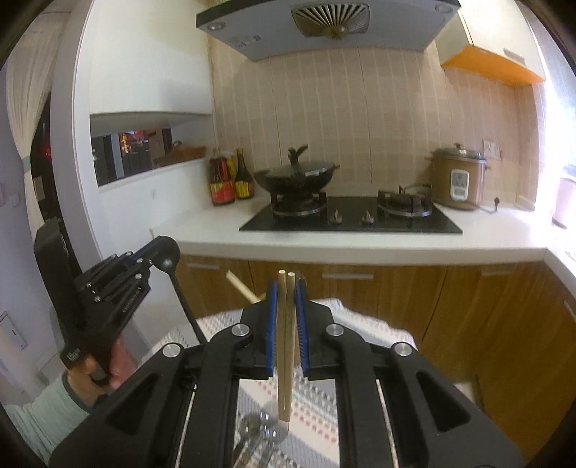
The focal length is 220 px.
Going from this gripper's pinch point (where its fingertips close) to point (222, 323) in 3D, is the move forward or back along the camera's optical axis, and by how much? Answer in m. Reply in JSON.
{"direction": "forward", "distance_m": 0.353}

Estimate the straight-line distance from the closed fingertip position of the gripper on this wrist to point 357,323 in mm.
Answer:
378

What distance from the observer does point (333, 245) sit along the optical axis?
57.0cm

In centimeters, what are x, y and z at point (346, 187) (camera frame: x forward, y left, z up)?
(107.0, -30.3, 23.4)

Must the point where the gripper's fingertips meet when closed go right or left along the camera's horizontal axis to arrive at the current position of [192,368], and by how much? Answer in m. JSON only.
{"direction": "left", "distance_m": 0.034}

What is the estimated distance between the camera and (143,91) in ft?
1.955

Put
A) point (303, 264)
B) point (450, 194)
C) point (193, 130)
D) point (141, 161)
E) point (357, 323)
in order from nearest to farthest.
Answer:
point (357, 323)
point (303, 264)
point (450, 194)
point (193, 130)
point (141, 161)

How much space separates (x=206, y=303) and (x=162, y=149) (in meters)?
1.146

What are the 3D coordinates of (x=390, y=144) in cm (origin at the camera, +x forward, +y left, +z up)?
(92.4, -50.3, 43.1)

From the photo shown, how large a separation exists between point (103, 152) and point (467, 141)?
2781 millimetres

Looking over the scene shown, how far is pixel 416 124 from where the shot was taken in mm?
841

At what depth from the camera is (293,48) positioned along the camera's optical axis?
814 millimetres

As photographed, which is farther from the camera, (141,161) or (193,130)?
(141,161)

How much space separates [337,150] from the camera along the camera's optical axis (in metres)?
1.010

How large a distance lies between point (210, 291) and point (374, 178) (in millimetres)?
903

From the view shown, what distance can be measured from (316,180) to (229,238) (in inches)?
13.75

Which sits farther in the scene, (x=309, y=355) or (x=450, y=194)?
(x=450, y=194)

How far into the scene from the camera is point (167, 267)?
0.785 ft

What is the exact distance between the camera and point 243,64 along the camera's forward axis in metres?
0.929

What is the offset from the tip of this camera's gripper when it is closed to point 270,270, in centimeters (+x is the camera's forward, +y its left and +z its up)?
(53.4, 5.0, -7.3)

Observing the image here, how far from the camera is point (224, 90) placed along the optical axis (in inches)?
39.98

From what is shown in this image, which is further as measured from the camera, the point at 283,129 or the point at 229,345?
the point at 283,129

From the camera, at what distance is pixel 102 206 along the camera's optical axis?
1.695ft

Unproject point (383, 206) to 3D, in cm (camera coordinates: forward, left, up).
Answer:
(77.1, -36.3, 10.5)

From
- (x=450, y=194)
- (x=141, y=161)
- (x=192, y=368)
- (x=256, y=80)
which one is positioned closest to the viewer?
(x=192, y=368)

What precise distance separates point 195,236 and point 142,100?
0.593 metres

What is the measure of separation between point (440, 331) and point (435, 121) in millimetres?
939
